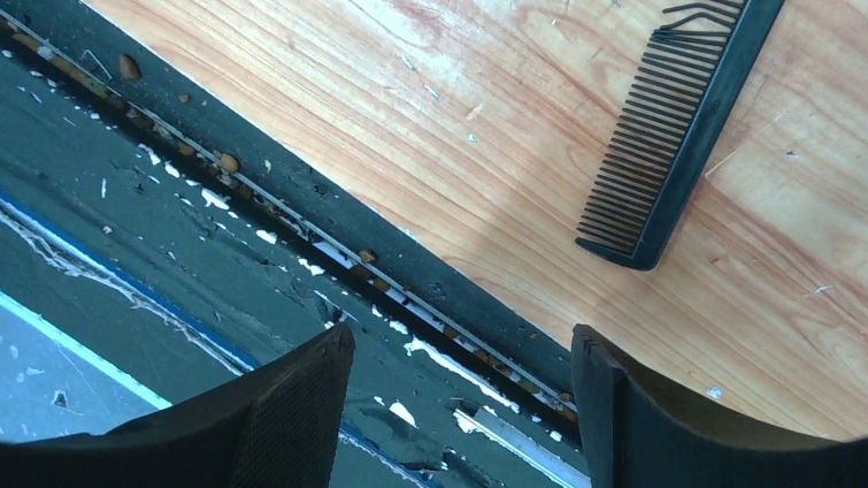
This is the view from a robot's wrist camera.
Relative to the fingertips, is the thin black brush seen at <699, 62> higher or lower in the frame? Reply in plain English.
In the frame, the thin black brush seen at <699, 62> appears higher than the fingertips.
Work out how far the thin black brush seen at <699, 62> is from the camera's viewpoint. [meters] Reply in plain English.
The thin black brush seen at <699, 62> sits 0.120 meters from the camera.
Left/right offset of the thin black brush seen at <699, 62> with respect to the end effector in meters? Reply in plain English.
To line the gripper up with the thin black brush seen at <699, 62>, it needs to move 0.059 meters to the right.
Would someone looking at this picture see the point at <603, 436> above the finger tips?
No.
